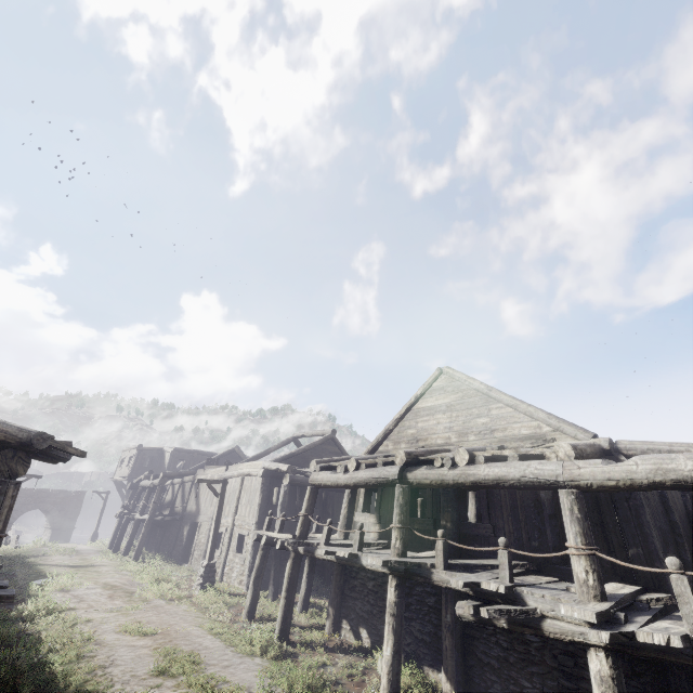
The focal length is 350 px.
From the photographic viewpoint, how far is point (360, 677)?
909cm

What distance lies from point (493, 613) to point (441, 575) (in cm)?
175

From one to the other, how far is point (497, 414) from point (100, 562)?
2365 cm

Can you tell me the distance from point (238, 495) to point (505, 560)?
16.6 metres

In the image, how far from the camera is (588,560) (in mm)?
6004

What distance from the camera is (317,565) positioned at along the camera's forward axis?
19453mm

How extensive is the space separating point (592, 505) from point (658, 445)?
1.95m

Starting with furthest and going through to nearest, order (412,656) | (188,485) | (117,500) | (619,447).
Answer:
(117,500) > (188,485) > (412,656) > (619,447)

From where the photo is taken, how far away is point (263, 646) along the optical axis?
9.84 metres

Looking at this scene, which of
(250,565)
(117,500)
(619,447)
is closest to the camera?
(619,447)

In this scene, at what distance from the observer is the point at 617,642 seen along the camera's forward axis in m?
5.24

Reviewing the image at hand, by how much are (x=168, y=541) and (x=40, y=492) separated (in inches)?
947

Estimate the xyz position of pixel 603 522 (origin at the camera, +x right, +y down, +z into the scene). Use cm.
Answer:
(579, 396, 780)

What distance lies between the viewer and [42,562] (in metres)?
19.4

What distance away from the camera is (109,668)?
8.12 m

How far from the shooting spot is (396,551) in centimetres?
874

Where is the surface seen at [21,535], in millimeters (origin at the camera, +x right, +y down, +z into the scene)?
(-53233, 30912, 56688)

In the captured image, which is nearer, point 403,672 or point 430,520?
point 403,672

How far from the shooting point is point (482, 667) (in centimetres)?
845

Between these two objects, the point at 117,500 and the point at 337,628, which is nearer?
the point at 337,628

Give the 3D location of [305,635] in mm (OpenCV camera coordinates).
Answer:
(-1311, 9317, 11188)

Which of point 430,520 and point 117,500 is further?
point 117,500

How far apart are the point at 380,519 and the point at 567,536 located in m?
7.17
